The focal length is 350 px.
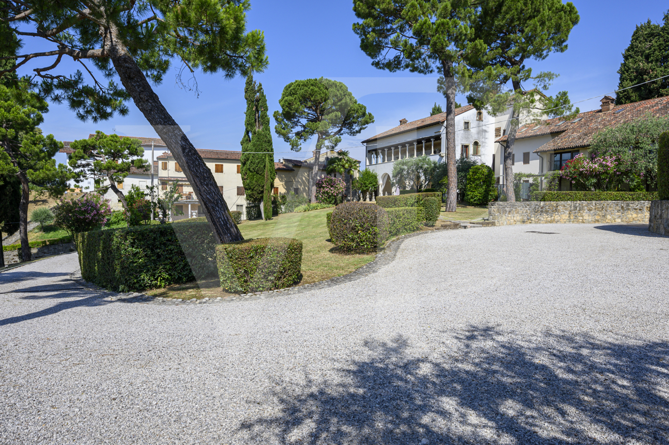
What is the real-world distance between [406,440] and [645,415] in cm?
160

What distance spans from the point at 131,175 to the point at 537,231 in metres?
41.1

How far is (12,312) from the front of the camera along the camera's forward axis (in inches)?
220

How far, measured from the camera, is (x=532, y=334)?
370 centimetres

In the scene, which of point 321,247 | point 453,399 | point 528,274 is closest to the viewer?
point 453,399

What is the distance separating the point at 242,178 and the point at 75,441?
27.7m

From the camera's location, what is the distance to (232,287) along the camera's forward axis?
629 cm

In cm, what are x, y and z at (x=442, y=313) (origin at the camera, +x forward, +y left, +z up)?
(456, -141, -118)

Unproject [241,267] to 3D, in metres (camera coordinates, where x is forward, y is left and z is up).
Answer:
(6.15, 1.63, -0.79)

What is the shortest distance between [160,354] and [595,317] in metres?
4.86

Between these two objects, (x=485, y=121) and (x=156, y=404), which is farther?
(x=485, y=121)

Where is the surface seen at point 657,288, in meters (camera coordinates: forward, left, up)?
(5.08, -4.68, -0.95)

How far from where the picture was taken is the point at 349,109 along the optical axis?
76.3ft

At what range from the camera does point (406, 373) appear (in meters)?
2.99

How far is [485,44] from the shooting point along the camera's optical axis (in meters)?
16.9

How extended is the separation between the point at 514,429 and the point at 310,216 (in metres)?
18.5

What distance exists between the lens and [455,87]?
18.2m

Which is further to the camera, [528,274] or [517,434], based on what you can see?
[528,274]

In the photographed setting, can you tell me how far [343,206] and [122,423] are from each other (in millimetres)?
7356

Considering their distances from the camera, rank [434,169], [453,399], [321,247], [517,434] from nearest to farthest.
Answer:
[517,434]
[453,399]
[321,247]
[434,169]

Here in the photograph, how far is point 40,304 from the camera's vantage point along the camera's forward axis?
6090 mm

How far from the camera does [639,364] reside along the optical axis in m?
2.94

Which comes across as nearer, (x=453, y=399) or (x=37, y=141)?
(x=453, y=399)
